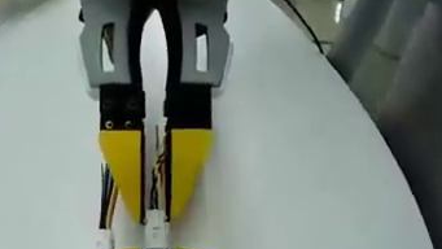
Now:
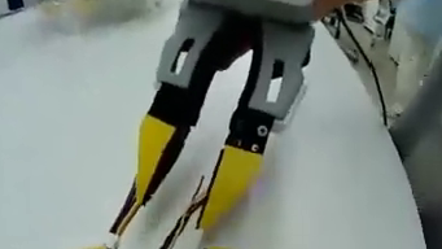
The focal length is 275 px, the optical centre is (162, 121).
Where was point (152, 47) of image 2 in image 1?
[69, 28]
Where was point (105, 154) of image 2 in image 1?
[60, 149]
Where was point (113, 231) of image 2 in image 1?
[102, 227]
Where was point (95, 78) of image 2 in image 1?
[22, 74]
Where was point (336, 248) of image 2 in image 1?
[310, 177]
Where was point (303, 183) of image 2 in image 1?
[260, 125]
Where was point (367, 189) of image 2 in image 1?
[320, 118]
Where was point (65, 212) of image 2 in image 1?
[43, 220]
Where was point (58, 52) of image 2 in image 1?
out of view
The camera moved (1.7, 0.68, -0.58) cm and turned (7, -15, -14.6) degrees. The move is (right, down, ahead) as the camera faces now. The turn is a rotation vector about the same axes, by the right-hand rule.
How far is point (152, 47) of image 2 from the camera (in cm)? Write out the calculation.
Same point in image 1: (69, 28)
Lens distortion: too large to triangulate
Depth by eye: about 48.7 cm
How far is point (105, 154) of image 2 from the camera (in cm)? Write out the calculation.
Same point in image 1: (60, 149)
Lens distortion: too large to triangulate
Depth by eye: about 24.9 cm
